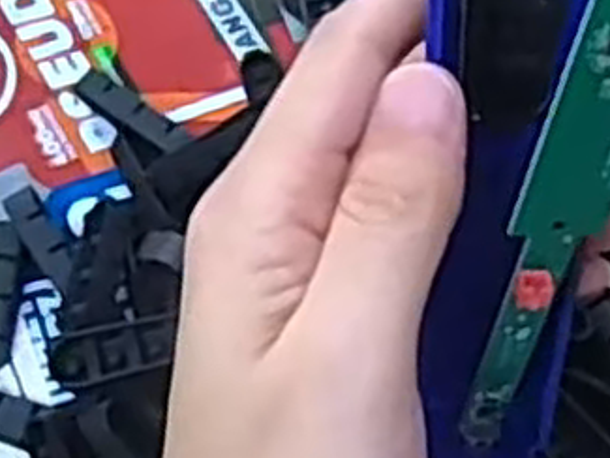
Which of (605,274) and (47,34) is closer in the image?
(605,274)

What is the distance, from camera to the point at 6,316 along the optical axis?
1.421 ft

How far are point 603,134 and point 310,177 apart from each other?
54 mm

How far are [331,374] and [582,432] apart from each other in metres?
0.141

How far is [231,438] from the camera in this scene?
0.768 ft

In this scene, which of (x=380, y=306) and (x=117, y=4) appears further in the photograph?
(x=117, y=4)

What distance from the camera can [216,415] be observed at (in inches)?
9.30

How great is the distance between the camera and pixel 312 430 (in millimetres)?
231

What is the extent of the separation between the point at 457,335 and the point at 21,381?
0.587ft

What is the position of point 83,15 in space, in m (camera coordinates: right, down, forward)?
(-0.075, -0.072, 0.465)

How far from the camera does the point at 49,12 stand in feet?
1.527

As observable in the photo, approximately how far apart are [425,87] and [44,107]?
0.235 meters

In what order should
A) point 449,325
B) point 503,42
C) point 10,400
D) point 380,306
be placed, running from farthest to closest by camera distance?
point 10,400 → point 449,325 → point 503,42 → point 380,306

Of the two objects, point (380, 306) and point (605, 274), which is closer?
point (380, 306)

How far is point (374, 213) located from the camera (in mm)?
241

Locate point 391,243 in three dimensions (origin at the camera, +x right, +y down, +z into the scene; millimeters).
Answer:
(15, 3, 237)

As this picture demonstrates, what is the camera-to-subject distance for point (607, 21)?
219 millimetres

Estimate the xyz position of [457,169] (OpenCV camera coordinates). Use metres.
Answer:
(0.028, -0.011, 0.248)

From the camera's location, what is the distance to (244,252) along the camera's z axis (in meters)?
0.245

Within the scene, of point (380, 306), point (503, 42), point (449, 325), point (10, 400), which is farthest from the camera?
point (10, 400)

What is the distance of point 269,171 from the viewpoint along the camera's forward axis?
25.0 cm

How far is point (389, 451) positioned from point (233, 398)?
0.029 meters
